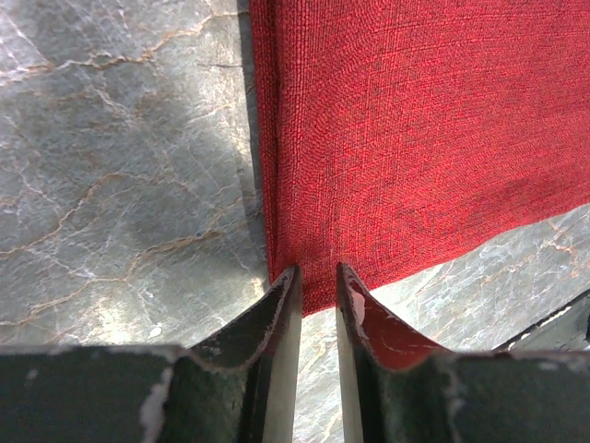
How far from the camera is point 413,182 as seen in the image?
154 mm

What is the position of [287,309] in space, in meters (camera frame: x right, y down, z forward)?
(-0.002, 0.022, 0.099)

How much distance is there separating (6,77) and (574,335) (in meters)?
0.469

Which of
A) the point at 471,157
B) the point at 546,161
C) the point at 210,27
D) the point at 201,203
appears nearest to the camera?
the point at 210,27

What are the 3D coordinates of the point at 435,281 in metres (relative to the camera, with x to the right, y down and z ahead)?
(0.075, 0.032, 0.206)

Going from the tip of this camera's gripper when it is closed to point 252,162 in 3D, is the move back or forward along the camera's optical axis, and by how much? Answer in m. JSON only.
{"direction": "back", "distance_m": 0.027}

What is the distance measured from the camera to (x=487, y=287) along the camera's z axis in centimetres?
23.9

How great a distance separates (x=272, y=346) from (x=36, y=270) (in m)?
0.072

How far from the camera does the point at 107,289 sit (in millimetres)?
121

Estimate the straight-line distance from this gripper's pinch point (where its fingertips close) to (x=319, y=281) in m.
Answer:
0.008

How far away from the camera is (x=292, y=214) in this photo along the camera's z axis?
5.25 inches

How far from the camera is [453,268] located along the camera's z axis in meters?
0.207

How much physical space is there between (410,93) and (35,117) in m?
0.107

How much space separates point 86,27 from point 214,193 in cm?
5.1

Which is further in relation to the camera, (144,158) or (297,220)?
(297,220)

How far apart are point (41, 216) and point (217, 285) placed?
56 mm

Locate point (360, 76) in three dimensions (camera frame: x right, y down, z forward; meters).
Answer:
(0.020, -0.044, 0.120)

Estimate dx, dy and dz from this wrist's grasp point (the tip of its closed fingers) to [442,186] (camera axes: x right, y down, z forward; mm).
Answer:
(53, -34, 14)

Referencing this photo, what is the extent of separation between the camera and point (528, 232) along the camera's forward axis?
0.748 feet

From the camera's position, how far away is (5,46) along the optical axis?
83mm

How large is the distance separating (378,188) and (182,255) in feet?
0.239

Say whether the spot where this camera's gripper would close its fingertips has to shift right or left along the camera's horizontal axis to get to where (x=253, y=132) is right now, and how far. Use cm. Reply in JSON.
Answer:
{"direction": "left", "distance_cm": 2.0}

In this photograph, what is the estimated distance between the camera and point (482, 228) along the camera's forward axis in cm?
18.9

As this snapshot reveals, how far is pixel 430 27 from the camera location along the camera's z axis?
122 millimetres

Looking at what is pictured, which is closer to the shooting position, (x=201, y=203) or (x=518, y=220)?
(x=201, y=203)

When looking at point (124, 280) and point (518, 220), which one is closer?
point (124, 280)

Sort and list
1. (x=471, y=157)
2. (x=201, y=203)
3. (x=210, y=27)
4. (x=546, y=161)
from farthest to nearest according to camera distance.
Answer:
(x=546, y=161) > (x=471, y=157) > (x=201, y=203) > (x=210, y=27)
